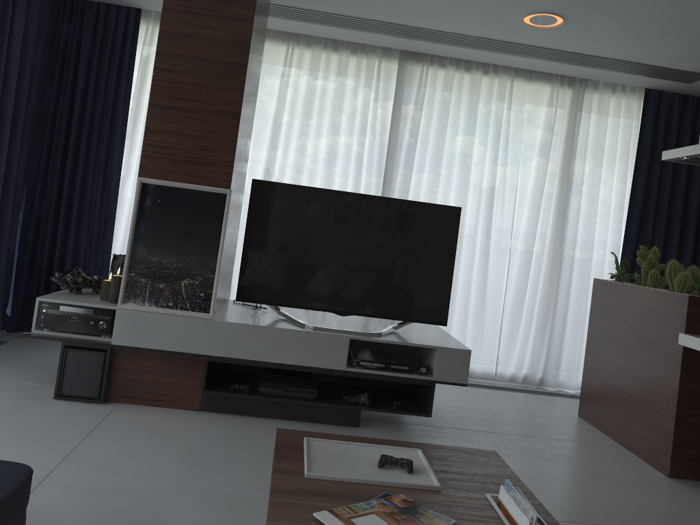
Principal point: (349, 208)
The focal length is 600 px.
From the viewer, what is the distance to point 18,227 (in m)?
4.54

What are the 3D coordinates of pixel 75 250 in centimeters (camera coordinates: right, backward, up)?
(-209, -459, -32)

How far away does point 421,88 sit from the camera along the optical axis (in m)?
4.86

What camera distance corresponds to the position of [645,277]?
3.72 metres

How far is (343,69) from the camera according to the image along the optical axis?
485 centimetres

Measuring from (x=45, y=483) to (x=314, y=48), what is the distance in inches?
141

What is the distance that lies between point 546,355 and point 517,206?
125 centimetres

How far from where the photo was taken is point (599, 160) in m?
4.97

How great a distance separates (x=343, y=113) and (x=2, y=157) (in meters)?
2.47

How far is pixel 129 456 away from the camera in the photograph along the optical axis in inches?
100

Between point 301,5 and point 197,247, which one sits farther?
point 301,5

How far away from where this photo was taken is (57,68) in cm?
456

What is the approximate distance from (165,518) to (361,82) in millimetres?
3592

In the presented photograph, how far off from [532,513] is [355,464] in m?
0.56

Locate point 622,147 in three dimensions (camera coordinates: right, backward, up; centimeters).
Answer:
(227, -504, 51)

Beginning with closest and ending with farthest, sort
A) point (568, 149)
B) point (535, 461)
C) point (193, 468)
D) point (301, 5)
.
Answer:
point (193, 468) → point (535, 461) → point (301, 5) → point (568, 149)

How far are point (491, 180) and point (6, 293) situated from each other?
12.5 ft

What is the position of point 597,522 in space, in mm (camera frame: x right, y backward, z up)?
(1027, -2508, -1304)

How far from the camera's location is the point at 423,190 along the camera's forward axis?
16.2 feet

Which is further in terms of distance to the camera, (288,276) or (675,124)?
(675,124)

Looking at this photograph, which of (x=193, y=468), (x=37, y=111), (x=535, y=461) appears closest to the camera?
(x=193, y=468)

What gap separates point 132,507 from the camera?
2.13m

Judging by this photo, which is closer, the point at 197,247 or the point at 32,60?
the point at 197,247
